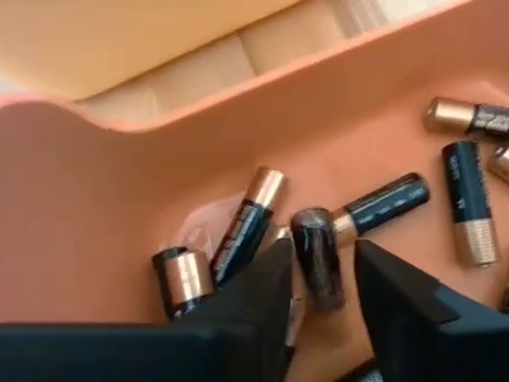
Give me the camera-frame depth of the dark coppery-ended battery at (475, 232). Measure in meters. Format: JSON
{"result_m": 0.127}
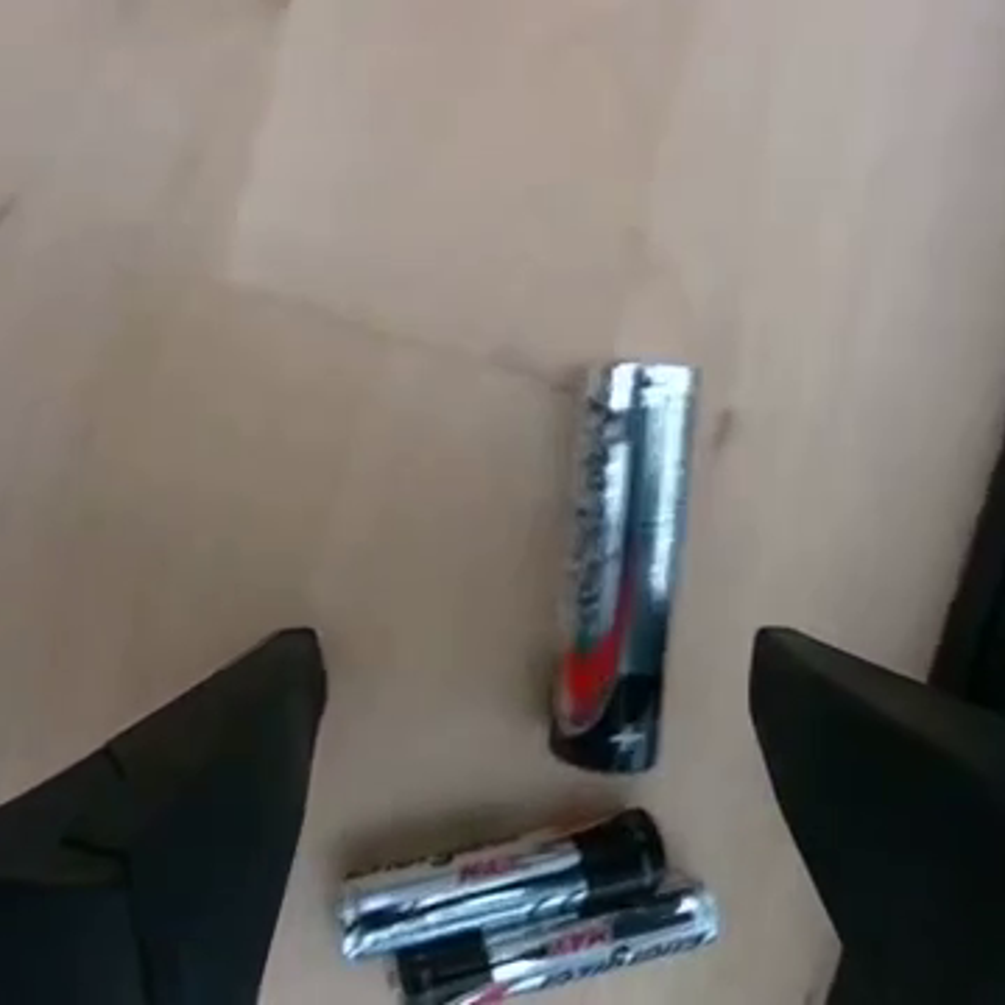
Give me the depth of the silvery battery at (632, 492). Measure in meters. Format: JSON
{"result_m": 0.100}
